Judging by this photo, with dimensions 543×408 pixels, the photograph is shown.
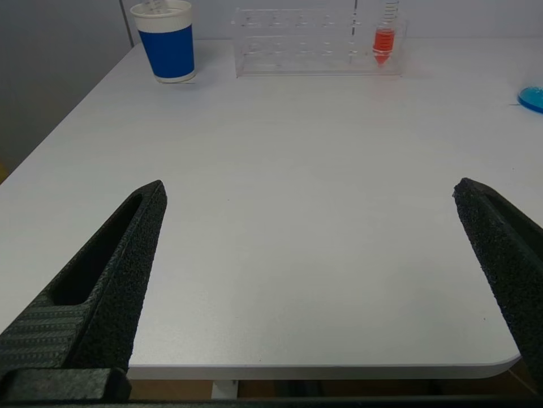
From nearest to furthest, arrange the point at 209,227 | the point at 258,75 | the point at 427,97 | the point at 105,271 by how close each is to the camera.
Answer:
1. the point at 105,271
2. the point at 209,227
3. the point at 427,97
4. the point at 258,75

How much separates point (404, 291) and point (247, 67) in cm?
41.5

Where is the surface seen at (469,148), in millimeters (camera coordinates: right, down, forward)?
(206, -58, 370)

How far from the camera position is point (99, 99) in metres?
0.495

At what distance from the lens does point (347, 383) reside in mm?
229

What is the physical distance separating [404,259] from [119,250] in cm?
22.5

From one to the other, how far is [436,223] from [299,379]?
164 millimetres

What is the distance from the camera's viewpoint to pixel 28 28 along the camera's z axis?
0.710m

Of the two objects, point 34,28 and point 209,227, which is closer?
point 209,227

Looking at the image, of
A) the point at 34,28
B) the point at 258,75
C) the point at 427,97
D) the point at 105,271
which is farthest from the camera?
the point at 34,28

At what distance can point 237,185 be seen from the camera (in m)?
0.341

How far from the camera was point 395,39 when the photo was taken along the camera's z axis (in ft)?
1.636

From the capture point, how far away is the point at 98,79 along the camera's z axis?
0.765m

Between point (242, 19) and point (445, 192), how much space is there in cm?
49.9

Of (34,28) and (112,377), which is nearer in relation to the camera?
(112,377)

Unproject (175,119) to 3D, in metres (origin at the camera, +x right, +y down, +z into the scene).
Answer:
(-0.115, -0.102, 0.444)

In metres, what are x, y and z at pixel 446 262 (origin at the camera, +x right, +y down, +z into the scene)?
(0.129, 0.043, 0.263)

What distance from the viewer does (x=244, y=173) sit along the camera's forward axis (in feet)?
1.167

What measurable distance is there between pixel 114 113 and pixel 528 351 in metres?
0.484

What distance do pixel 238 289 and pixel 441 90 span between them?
39.5 centimetres

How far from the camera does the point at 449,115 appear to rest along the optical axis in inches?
16.70

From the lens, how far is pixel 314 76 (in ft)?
1.738
